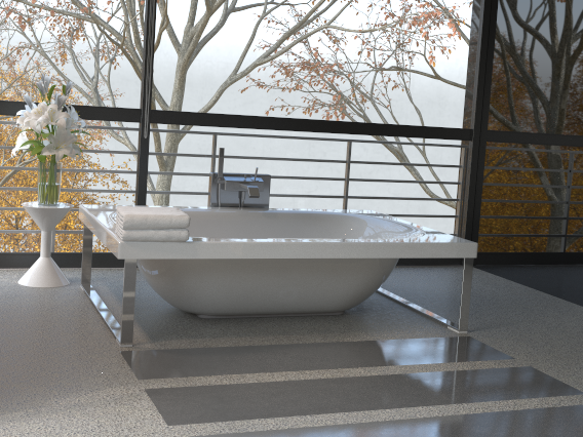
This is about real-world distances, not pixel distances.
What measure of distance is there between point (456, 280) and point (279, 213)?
155 cm

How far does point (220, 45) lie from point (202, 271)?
366 cm

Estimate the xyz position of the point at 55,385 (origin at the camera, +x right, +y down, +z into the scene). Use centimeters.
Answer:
(-95, 67, 375)

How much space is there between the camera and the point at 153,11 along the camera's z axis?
6031mm

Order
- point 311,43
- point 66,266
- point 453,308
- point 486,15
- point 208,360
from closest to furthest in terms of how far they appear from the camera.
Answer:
point 208,360, point 453,308, point 66,266, point 486,15, point 311,43

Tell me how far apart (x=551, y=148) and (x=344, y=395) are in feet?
10.2

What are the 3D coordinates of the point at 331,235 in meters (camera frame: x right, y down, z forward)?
(0.25, 0.11, 5.82)

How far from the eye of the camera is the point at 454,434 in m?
3.46

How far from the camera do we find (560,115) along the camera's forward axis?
614cm

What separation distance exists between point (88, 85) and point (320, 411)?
18.5 m

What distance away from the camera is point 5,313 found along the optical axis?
15.9 ft

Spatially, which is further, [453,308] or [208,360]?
[453,308]

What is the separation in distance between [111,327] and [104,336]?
109mm

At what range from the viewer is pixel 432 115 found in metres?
8.89

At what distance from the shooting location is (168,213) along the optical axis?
4.37 meters

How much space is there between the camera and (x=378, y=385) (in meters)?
4.00

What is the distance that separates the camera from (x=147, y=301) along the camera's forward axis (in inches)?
209

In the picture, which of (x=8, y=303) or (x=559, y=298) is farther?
(x=559, y=298)

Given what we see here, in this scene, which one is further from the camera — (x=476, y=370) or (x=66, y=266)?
(x=66, y=266)

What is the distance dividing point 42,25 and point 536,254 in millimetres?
4316

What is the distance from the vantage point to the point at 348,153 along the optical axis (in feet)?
33.4

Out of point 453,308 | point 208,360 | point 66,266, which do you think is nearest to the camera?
point 208,360

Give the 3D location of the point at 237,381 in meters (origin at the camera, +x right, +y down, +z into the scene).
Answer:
(-0.23, 0.70, 3.94)
